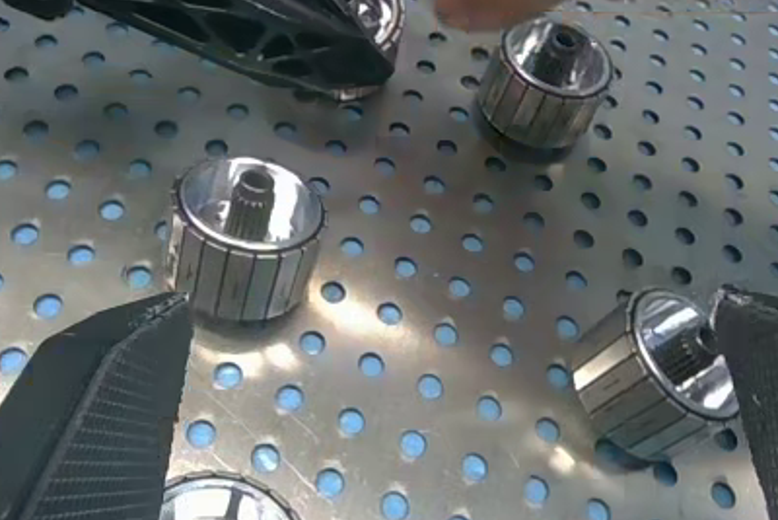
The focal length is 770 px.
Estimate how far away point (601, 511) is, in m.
0.18
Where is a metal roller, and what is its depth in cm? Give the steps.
Position in the image: (551, 73)
Edge pixels: (519, 141), (570, 26)
Size in the image = √((570 − 519)² + (141 − 26)²) = 126 px
Actual size ≈ 3.7 cm
Depth = focal length × actual size ÷ size in the image = 770 × 3.7 ÷ 126 = 22.6 cm
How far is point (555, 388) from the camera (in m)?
0.19
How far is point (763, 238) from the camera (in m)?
0.24
